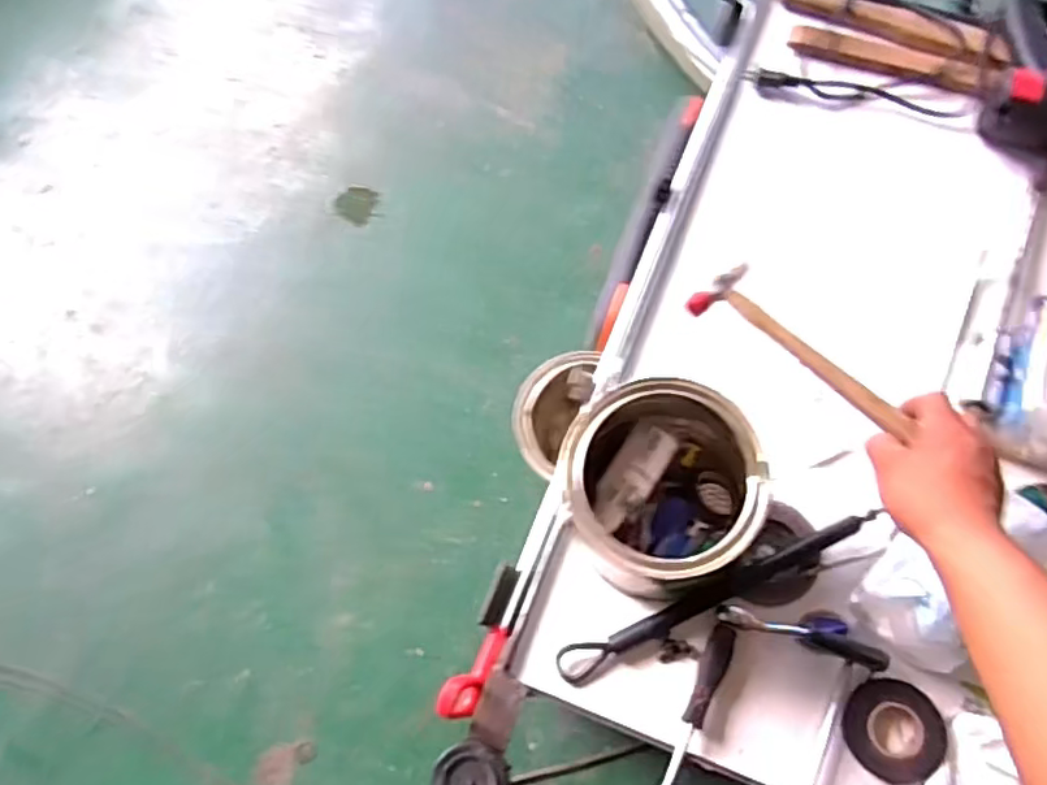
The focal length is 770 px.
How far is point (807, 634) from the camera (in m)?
0.670
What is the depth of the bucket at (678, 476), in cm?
65.9
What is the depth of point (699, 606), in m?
0.678
